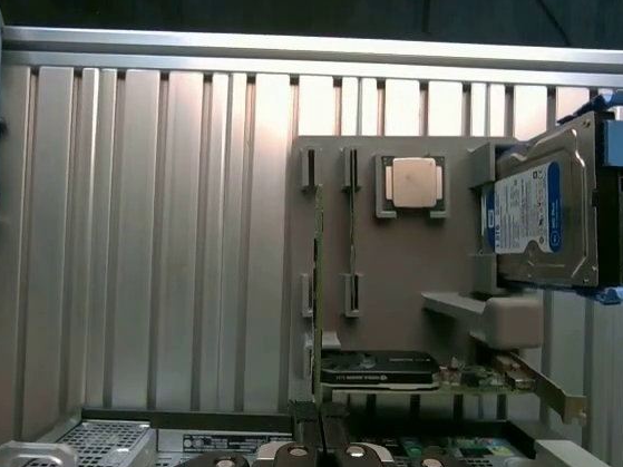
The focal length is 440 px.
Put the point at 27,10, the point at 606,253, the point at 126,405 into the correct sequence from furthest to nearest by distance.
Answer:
the point at 27,10 > the point at 126,405 > the point at 606,253

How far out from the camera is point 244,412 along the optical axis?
0.376 metres

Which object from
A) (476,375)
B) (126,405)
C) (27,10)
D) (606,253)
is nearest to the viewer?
(606,253)

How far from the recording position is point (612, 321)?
41.0cm

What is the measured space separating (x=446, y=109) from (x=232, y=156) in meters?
0.202

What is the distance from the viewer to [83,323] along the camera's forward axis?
0.384m

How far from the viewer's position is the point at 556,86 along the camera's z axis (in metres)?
0.421

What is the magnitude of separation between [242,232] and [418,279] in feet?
0.536

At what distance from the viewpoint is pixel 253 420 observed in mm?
372

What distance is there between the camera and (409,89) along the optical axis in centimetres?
41.3

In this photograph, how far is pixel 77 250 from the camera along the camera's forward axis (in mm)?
388

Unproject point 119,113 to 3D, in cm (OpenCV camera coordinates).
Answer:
(-17.6, -11.1, 40.0)

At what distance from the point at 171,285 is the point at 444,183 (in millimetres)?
259

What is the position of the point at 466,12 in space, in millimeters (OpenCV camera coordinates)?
(458, -654, 1334)

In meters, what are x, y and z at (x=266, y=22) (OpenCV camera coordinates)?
(-0.130, -0.611, 1.289)

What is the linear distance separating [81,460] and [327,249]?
25.0 cm

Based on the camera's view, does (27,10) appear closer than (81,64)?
No

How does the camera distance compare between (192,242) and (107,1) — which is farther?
(107,1)

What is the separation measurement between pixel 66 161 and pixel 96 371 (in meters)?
0.193

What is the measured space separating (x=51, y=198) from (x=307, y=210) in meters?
0.232

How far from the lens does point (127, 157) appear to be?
15.58 inches

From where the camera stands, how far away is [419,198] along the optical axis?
384 millimetres

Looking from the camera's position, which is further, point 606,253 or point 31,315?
point 31,315
